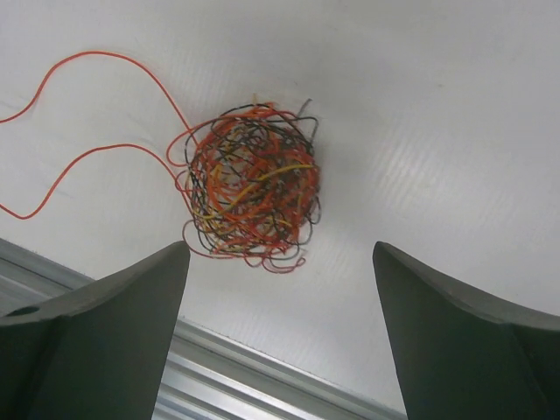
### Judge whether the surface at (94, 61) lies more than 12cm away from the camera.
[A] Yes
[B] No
[A] Yes

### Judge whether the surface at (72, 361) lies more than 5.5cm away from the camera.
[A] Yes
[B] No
[A] Yes

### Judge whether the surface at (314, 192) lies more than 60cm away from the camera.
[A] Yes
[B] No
[B] No

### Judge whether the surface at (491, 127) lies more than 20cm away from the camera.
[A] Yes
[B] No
[A] Yes

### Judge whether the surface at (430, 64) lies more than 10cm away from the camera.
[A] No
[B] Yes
[B] Yes

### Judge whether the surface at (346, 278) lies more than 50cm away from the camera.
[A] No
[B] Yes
[A] No

